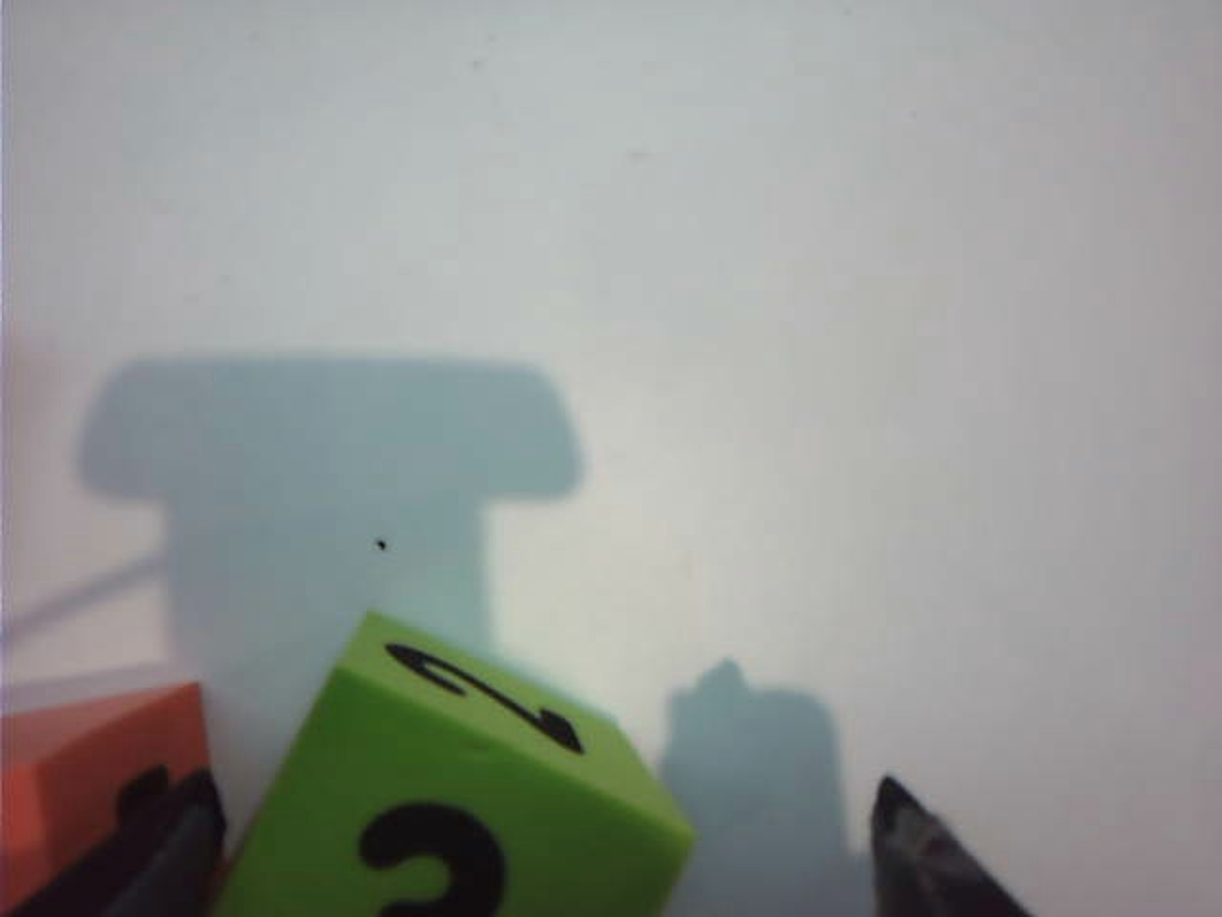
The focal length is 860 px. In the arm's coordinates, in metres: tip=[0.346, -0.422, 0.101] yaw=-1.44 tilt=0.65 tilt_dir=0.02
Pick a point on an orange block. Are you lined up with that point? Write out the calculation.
Orange block: at (96, 765)
Going straight down, the gripper lands at: (542, 795)
Error right in the picture ≈ -0.057 m
Error up in the picture ≈ -0.001 m
Picture right, in the arm's axes = (cos(yaw), sin(yaw)) = (cos(-1.44), sin(-1.44)) = (0.130, -0.991)
Picture up, in the arm's axes = (-sin(yaw), cos(yaw)) = (0.991, 0.130)
Move = error right × picture right + error up × picture up = -0.057 × (0.130, -0.991) + (-0.001) × (0.991, 0.130) = (-0.008, 0.056) m
Target = tip + move = (0.346, -0.422) + (-0.008, 0.056) = (0.338, -0.366) m
Distance to move = √((-0.008)² + 0.056²) = 0.057 m
Lined up (within 0.02 m)? 0.057 ≥ 0.02, so no
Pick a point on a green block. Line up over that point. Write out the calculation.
Green block: at (459, 803)
Going straight down, the gripper lands at: (542, 795)
Error right in the picture ≈ -0.009 m
Error up in the picture ≈ -0.001 m
Picture right, in the arm's axes = (cos(yaw), sin(yaw)) = (cos(-1.44), sin(-1.44)) = (0.130, -0.991)
Picture up, in the arm's axes = (-sin(yaw), cos(yaw)) = (0.991, 0.130)
Move = error right × picture right + error up × picture up = -0.009 × (0.130, -0.991) + (-0.001) × (0.991, 0.130) = (-0.002, 0.009) m
Target = tip + move = (0.346, -0.422) + (-0.002, 0.009) = (0.344, -0.413) m
Distance to move = √((-0.002)² + 0.009²) = 0.009 m
Lined up before moving (within 0.02 m)? 0.009 < 0.02, so yes
